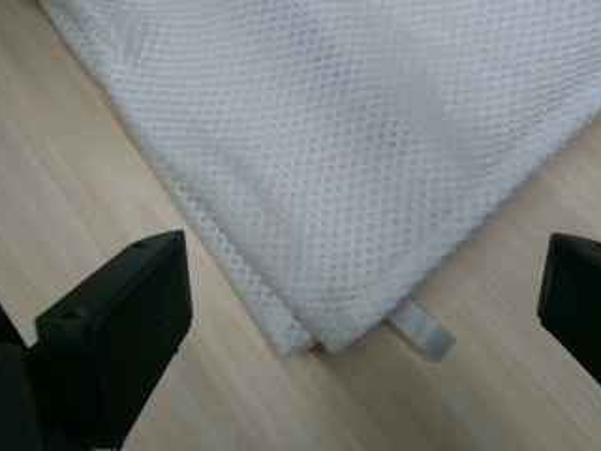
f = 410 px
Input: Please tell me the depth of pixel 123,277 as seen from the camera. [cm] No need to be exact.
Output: 7
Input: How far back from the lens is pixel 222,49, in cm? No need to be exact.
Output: 17
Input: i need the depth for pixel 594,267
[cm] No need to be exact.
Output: 7
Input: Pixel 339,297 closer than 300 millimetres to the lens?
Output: yep
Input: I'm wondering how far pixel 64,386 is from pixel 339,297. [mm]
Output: 97
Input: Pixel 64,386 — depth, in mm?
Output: 63
